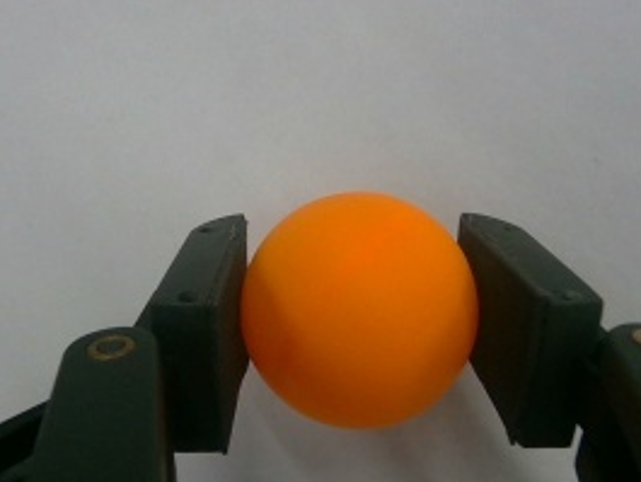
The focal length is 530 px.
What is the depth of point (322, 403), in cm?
8.7
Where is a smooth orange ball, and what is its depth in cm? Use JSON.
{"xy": [356, 287], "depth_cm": 8.4}
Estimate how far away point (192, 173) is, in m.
0.131
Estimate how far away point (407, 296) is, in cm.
8.4
